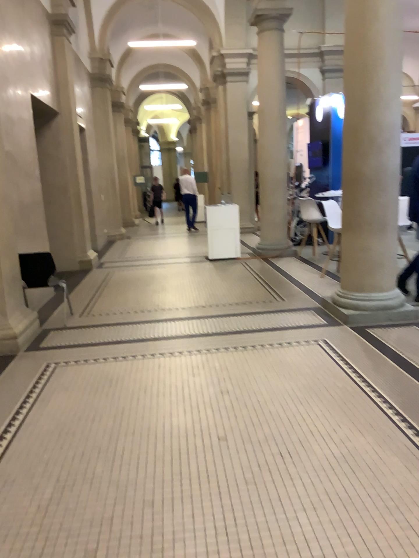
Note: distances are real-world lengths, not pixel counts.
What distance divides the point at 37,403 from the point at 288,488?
1873 millimetres

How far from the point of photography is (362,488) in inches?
85.7

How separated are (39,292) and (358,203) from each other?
3302mm

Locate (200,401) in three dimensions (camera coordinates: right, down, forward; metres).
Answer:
(-0.05, 0.87, 3.14)

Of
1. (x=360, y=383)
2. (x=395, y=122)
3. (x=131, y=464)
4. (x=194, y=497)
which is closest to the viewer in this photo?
(x=194, y=497)

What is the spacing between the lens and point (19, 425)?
9.64 ft

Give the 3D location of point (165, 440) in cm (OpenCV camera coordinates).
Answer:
(-25, 96, 267)

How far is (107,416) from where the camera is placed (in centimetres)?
298

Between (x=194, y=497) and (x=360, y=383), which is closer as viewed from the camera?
(x=194, y=497)

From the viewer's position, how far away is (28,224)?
475 cm

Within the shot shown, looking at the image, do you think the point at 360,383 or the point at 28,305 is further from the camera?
the point at 28,305

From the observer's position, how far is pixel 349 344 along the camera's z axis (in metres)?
4.01

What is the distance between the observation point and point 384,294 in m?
4.53

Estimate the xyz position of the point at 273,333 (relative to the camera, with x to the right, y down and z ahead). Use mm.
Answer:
(611, 577, 4418)

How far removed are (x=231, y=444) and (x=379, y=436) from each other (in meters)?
0.83

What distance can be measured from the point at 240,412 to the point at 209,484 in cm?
74

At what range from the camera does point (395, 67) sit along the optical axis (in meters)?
4.20

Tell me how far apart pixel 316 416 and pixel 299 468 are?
55cm

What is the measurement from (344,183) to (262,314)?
5.12ft

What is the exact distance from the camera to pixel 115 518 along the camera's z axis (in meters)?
2.06

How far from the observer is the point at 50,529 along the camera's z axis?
2.02m

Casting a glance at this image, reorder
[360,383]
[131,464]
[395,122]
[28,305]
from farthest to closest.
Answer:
[28,305]
[395,122]
[360,383]
[131,464]
